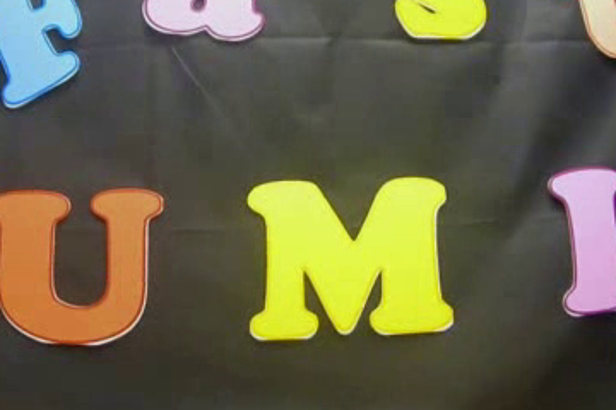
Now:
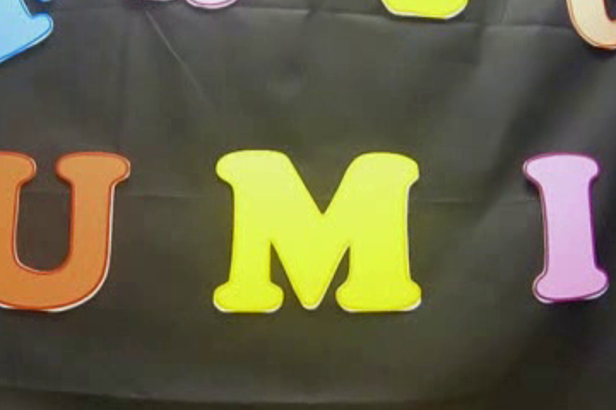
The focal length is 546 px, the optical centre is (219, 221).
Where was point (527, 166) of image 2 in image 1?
[552, 182]
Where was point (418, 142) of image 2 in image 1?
[444, 164]
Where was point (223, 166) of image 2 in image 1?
[254, 197]
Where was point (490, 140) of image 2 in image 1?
[515, 159]
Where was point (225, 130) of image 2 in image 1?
[254, 161]
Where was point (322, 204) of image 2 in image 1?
[353, 230]
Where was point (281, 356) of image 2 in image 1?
[318, 380]
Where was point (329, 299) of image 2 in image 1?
[363, 324]
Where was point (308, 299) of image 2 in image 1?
[343, 324]
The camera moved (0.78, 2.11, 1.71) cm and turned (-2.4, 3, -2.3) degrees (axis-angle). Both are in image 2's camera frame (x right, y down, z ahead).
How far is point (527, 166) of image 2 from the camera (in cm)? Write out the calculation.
Same point in image 1: (552, 182)
Lens distortion: too large to triangulate
Depth ≈ 88.6 cm
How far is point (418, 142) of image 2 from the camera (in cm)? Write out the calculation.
Same point in image 1: (444, 164)
Lens distortion: too large to triangulate
Depth ≈ 92.1 cm
